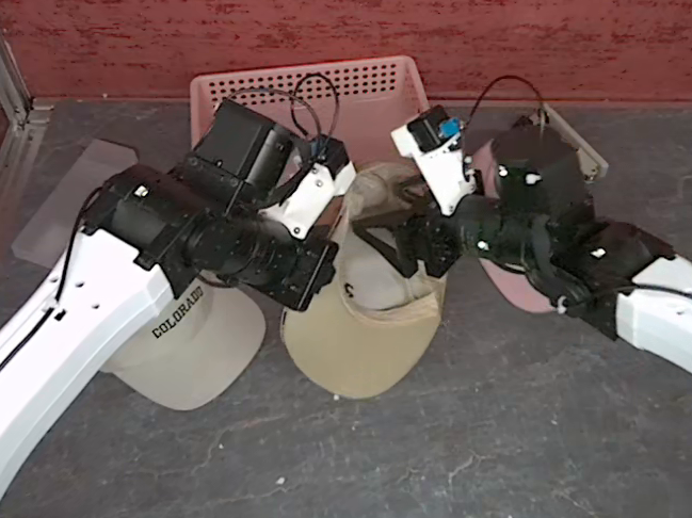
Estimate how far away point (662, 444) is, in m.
0.893
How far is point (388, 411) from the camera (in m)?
0.919
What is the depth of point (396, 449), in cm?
88.9
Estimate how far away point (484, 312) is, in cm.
100.6
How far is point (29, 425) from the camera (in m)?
0.445
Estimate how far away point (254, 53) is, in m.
1.192
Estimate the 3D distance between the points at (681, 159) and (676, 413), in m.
0.416
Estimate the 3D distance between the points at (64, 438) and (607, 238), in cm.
65.6
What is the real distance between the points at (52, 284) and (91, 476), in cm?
48.9
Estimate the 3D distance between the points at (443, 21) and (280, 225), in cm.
59.1
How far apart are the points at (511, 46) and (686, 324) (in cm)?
72.4
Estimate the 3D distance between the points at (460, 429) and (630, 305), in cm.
40.4
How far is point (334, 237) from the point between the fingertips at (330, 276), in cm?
4.2
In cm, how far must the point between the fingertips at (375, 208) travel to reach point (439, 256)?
10.7
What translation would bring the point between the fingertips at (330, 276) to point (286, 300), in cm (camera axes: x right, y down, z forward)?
-3.4, 0.6, -10.2
